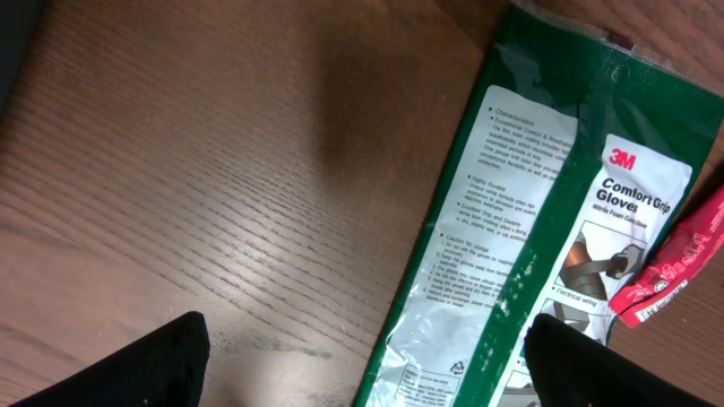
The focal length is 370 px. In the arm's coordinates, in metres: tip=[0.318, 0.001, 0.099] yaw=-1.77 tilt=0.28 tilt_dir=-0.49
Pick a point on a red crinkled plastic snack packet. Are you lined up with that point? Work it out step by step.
Red crinkled plastic snack packet: at (692, 244)
Spot straight below the gripper: (347, 228)
Offset right in the picture: about 0.190 m
Offset up in the picture: about -0.008 m
Picture right, in the arm's axes = (cos(yaw), sin(yaw)) = (cos(-1.77), sin(-1.77)) = (-0.198, -0.980)
Picture up, in the arm's axes = (-sin(yaw), cos(yaw)) = (0.980, -0.198)
Move = offset right * picture right + offset up * picture up = 0.190 * (-0.198, -0.980) + (-0.008) * (0.980, -0.198) = (-0.045, -0.185) m
New position = tip + move = (0.318, 0.001) + (-0.045, -0.185) = (0.273, -0.184) m
Distance to move = sqrt((-0.045)^2 + (-0.185)^2) = 0.190 m
Lined up (within 0.02 m)? 0.190 >= 0.02, so no
